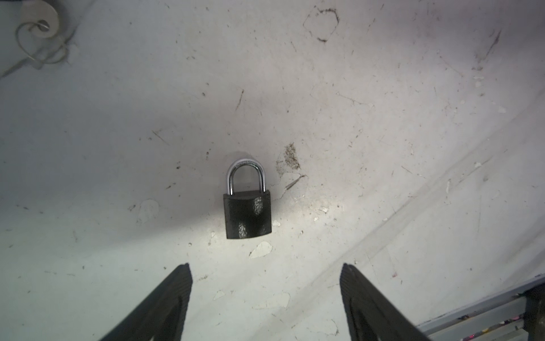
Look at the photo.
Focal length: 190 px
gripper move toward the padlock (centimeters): left 1, up 1, forward 4
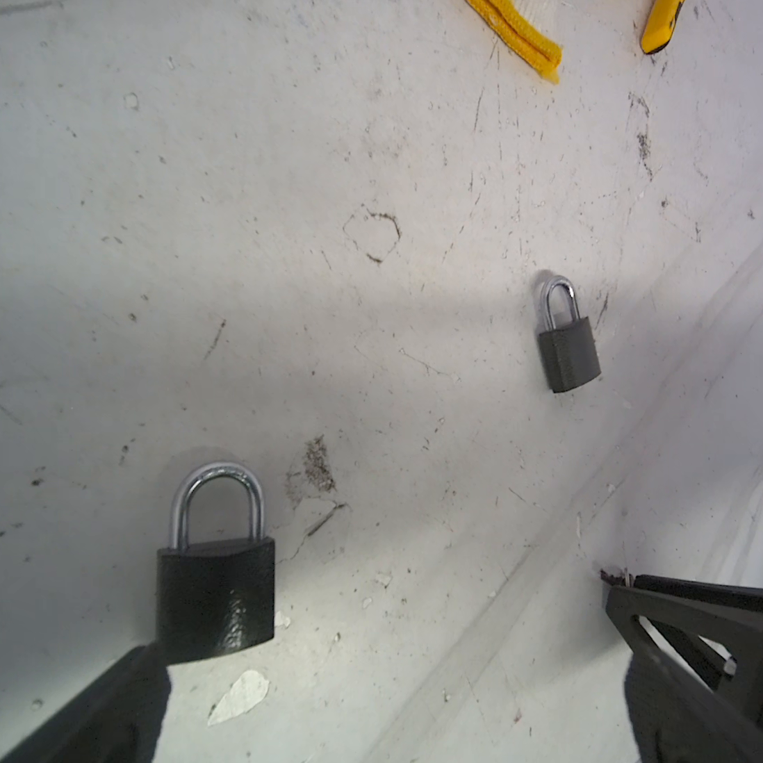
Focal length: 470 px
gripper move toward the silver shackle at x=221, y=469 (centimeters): left 5, up 1, forward 6
